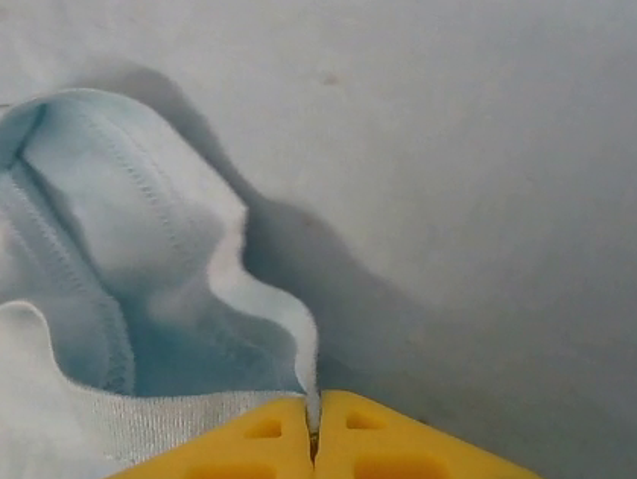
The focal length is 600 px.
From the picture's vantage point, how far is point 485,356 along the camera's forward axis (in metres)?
0.105

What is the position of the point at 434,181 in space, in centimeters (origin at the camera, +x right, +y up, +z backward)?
(2.2, 1.1, -11.3)

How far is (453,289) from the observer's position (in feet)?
0.357

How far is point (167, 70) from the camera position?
0.147m

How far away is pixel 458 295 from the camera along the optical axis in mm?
108

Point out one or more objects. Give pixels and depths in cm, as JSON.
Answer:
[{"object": "shirt", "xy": [502, 64], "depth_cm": 10.9}]

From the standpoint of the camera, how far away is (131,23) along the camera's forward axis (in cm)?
15.6

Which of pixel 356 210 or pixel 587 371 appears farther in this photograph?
pixel 356 210

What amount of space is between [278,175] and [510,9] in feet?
0.186

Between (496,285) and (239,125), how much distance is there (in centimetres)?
6.7

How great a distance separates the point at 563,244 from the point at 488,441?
3.6 centimetres

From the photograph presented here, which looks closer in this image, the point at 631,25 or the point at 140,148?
the point at 631,25

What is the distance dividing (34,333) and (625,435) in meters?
0.126

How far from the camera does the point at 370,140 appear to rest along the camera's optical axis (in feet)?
0.392

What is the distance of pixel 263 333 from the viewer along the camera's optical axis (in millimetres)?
123

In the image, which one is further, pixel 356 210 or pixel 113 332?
pixel 113 332

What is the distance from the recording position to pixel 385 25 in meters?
0.121

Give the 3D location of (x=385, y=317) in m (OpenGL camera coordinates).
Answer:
(0.013, -0.015, -0.114)
